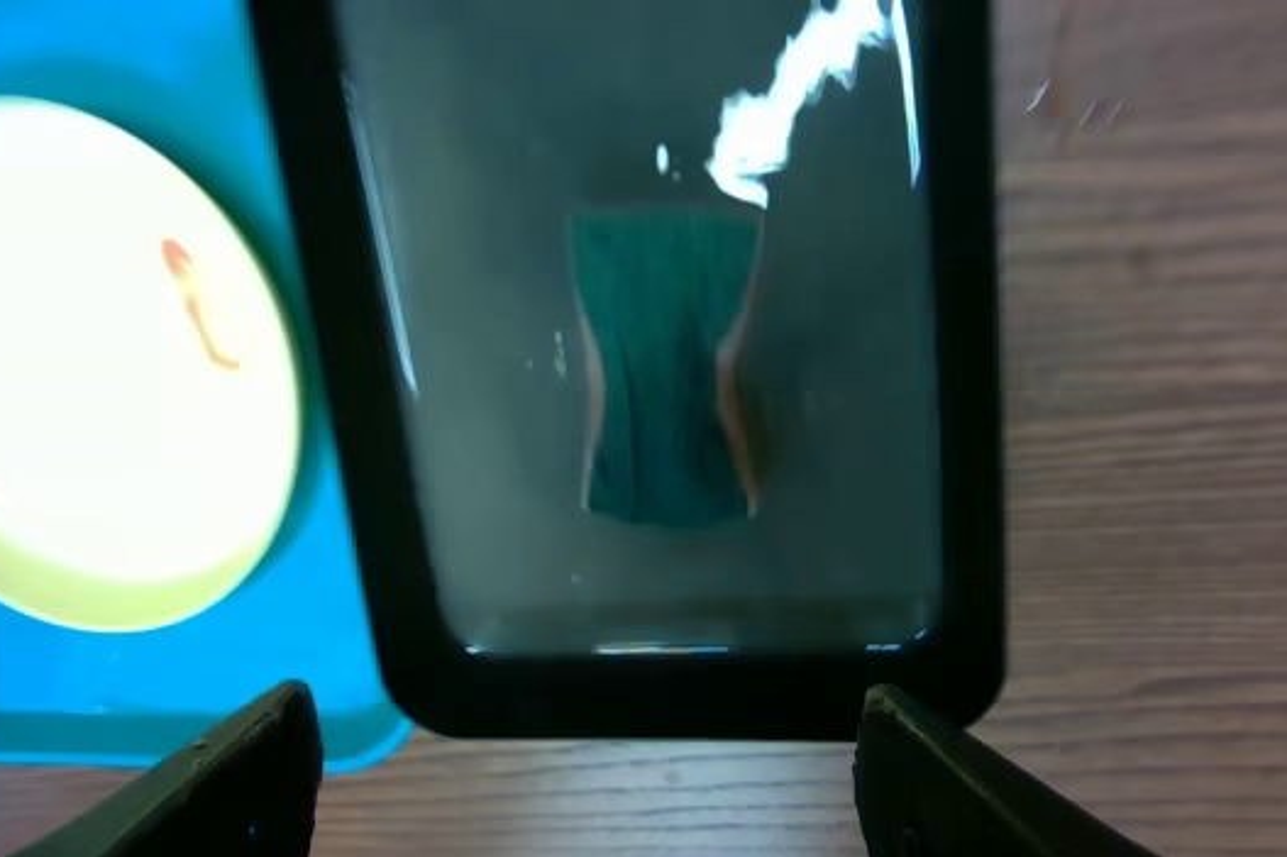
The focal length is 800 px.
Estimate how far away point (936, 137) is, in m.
0.216
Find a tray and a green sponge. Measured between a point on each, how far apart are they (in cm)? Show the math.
Tray: pixel (72, 697), depth ≈ 33.8 cm
Green sponge: pixel (658, 257), depth ≈ 21.6 cm
Offset across the image ≈ 29.0 cm
Depth offset = 33.8 - 21.6 = 12.2 cm
Total distance = sqrt(offset across the image^2 + depth offset^2) = sqrt(29.0^2 + 12.2^2) = 31.5 cm
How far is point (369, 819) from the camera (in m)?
0.322
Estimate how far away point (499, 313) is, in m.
0.258
